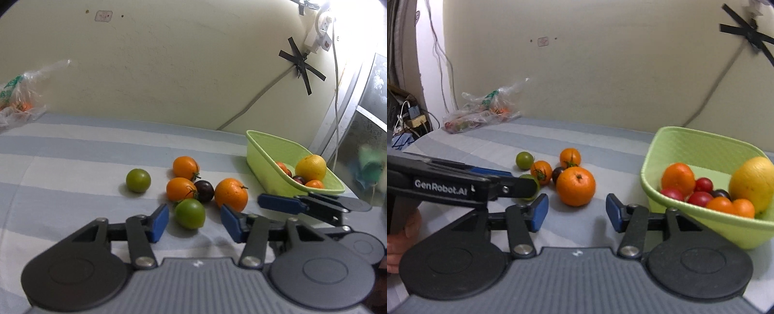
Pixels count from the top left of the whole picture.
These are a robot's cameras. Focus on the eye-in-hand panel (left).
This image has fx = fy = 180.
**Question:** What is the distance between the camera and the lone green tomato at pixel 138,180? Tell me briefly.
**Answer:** That's 178 mm.

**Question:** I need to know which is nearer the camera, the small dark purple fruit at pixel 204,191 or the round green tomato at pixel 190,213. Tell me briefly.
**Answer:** The round green tomato, it seems.

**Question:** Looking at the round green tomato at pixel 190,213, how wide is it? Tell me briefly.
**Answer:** Just about 28 mm.

